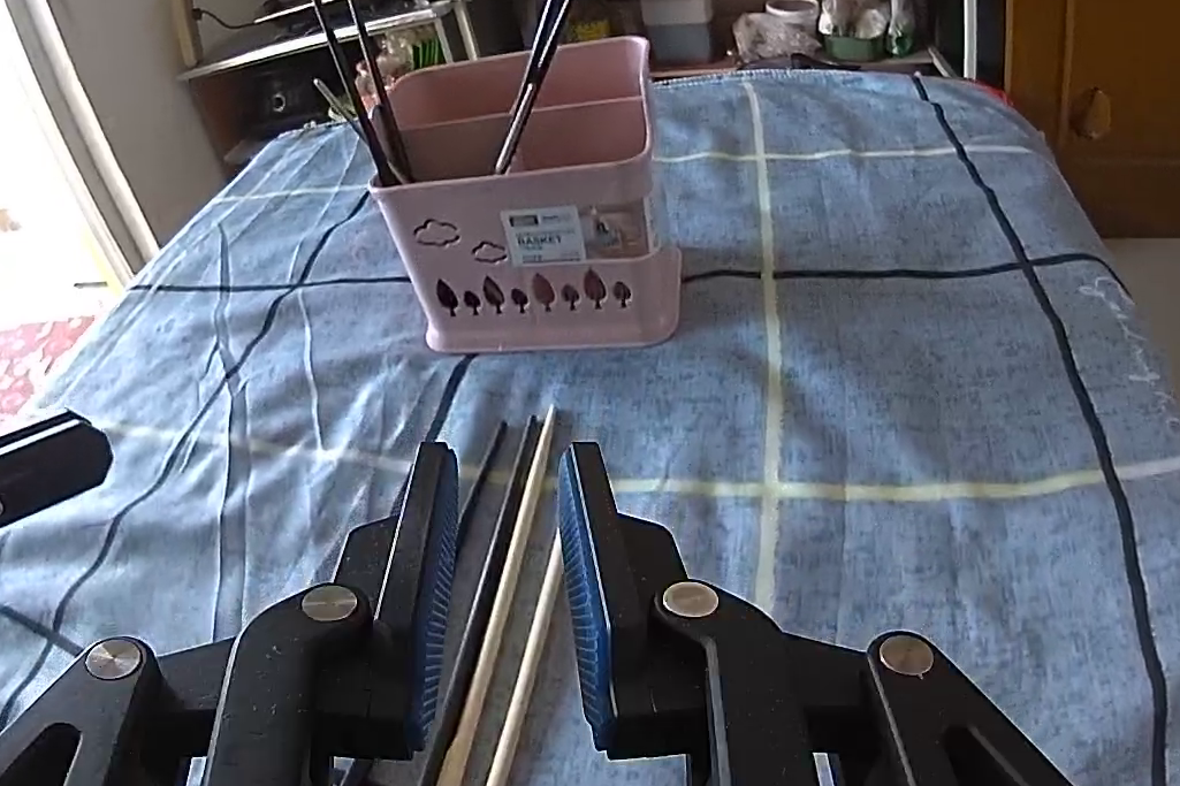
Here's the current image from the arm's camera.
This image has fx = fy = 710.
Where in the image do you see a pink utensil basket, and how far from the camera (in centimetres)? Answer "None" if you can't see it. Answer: (542, 236), 35.5 cm
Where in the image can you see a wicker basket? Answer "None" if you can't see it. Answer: None
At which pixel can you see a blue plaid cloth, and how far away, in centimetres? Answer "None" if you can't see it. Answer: (908, 389), 29.3 cm
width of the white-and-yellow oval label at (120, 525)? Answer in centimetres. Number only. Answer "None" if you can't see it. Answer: None
